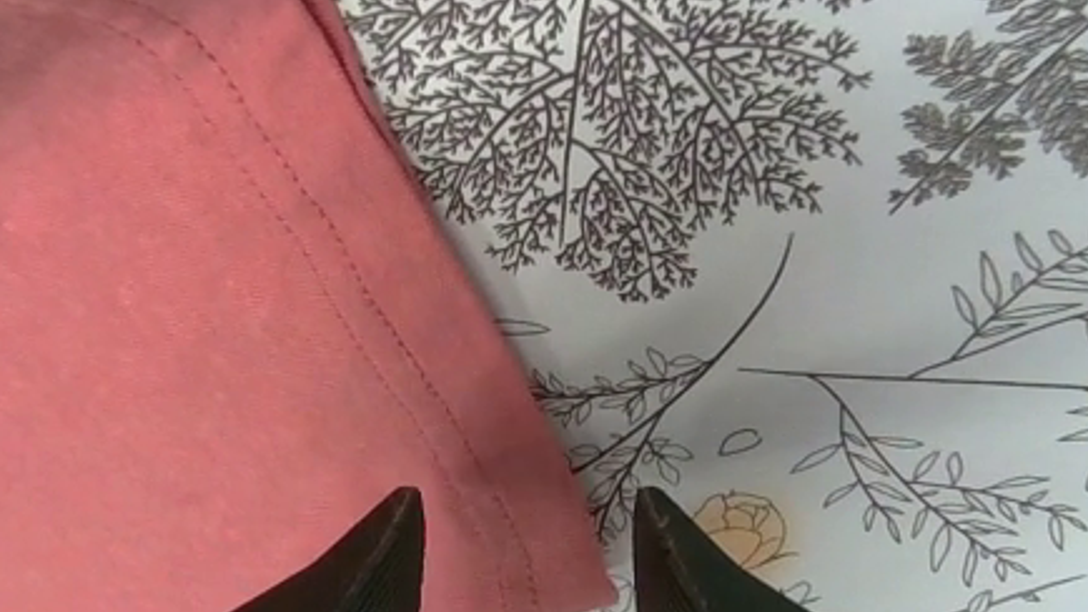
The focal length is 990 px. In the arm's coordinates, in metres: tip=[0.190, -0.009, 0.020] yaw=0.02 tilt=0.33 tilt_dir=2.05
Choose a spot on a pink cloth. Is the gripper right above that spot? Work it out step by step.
Pink cloth: at (109, 309)
Spot straight below the gripper: (536, 465)
Offset right in the image ≈ -0.068 m
Offset up in the image ≈ 0.023 m
Image right, in the arm's axes = (cos(yaw), sin(yaw)) = (cos(0.02), sin(0.02)) = (1.000, 0.020)
Image up, in the arm's axes = (-sin(yaw), cos(yaw)) = (-0.020, 1.000)
Move = offset right · image right + offset up · image up = -0.068 · (1.000, 0.020) + 0.023 · (-0.020, 1.000) = (-0.068, 0.022) m
Goal = tip + move = (0.190, -0.009) + (-0.068, 0.022) = (0.122, 0.013) m
Length of the move = √((-0.068)² + 0.022²) = 0.071 m
Lined up (within 0.02 m)? 0.071 ≥ 0.02, so no
